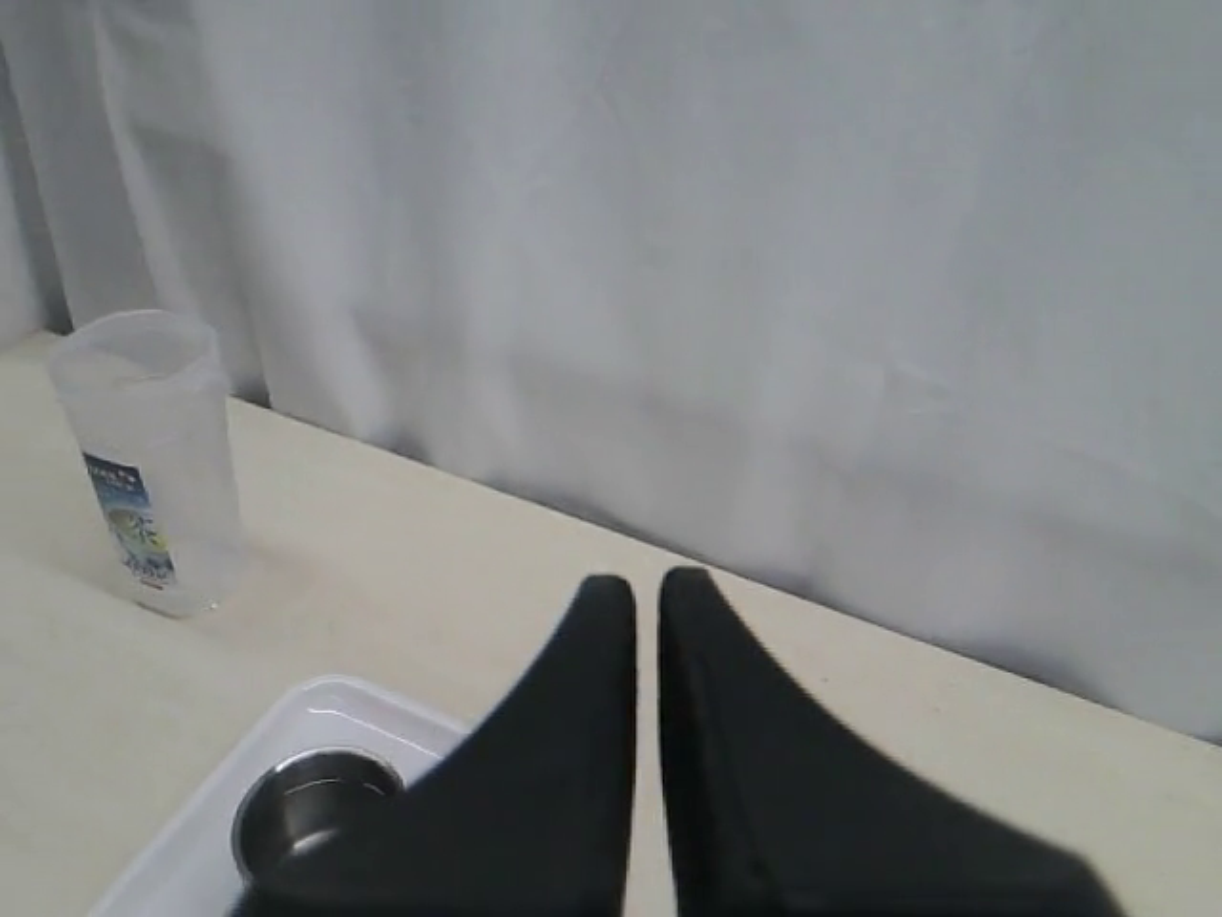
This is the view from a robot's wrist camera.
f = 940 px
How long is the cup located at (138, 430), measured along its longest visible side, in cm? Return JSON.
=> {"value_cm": 18.4}
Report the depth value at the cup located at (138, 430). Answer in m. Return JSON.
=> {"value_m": 0.495}
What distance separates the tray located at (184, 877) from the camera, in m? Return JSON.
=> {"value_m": 0.453}
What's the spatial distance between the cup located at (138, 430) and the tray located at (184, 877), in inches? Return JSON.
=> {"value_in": 8.7}
